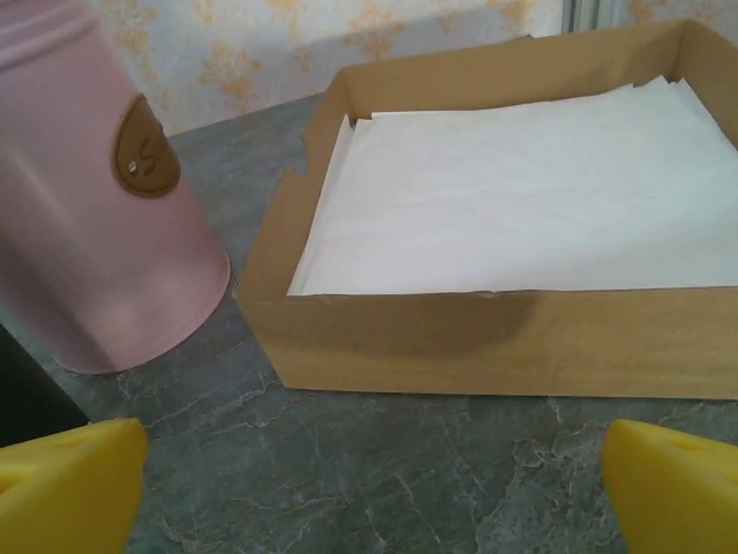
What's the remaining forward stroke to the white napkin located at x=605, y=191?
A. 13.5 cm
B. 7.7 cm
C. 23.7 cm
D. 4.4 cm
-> A
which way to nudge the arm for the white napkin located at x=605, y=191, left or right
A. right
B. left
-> A
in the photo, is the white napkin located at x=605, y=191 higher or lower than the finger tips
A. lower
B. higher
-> B
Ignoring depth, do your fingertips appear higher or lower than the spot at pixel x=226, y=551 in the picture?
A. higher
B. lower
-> A
